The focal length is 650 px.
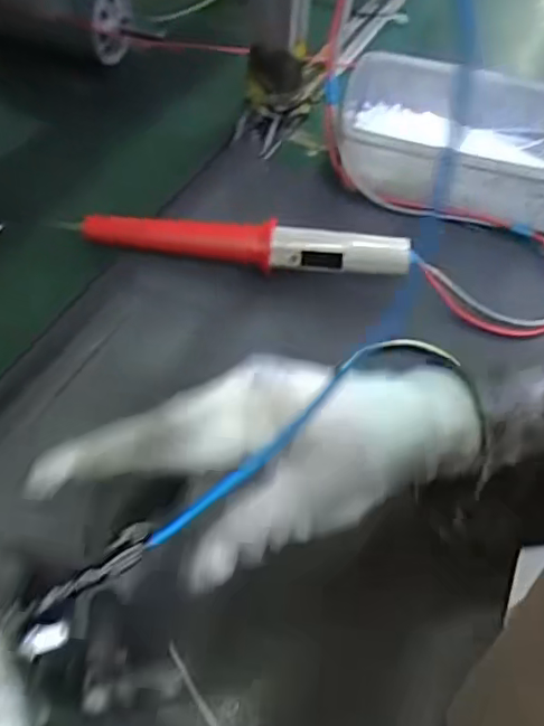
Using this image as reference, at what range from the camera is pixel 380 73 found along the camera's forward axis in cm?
62.1

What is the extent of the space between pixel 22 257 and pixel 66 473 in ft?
1.08

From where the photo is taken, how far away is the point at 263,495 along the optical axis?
0.854 ft

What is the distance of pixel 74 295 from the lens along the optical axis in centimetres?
48.6

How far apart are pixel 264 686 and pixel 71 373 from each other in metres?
0.23

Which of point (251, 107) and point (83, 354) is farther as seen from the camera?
point (251, 107)

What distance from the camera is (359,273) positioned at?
1.604ft

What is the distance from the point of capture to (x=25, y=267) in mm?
509

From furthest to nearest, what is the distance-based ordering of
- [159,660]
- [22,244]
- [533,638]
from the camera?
[22,244]
[159,660]
[533,638]

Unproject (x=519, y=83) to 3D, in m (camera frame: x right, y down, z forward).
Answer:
(0.237, -0.267, 0.602)

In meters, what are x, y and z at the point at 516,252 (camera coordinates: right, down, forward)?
(0.209, -0.095, 0.544)

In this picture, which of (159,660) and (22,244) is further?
(22,244)

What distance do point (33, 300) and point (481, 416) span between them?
0.35 m

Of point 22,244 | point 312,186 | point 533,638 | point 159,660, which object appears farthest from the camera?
point 312,186

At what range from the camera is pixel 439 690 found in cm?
34.2

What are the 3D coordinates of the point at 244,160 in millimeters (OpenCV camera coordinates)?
(-26, -193, 610)

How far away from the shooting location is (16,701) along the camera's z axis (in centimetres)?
20.7

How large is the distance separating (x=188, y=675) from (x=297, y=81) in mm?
510

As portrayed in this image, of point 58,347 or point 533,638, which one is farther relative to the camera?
point 58,347

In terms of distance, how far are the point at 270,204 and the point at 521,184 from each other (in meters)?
0.22

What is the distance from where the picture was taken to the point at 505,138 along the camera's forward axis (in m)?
0.64

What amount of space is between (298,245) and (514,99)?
0.30 meters

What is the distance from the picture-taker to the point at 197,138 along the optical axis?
0.64 meters
